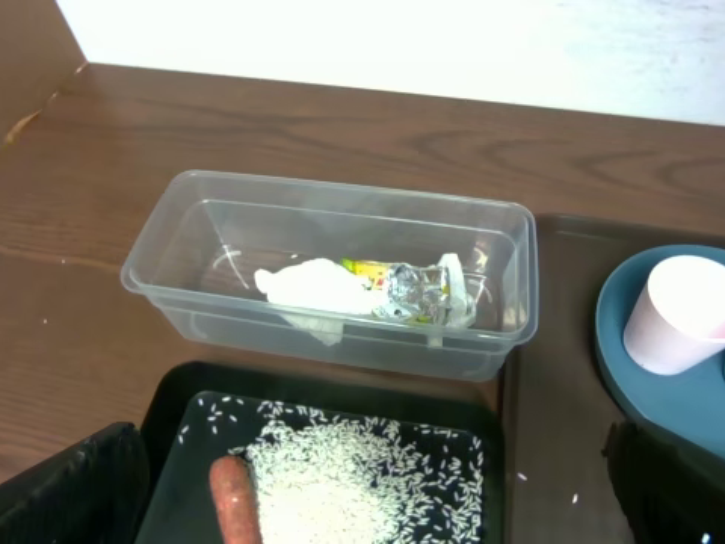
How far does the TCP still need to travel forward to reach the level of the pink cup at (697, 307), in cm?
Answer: 25.9 cm
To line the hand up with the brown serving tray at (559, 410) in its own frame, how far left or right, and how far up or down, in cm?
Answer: right 15.3 cm, down 20.7 cm
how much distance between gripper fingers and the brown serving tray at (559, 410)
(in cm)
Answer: 35.3 cm
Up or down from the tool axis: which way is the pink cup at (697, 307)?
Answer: down
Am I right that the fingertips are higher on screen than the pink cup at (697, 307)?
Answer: no
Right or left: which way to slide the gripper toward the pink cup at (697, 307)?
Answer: right
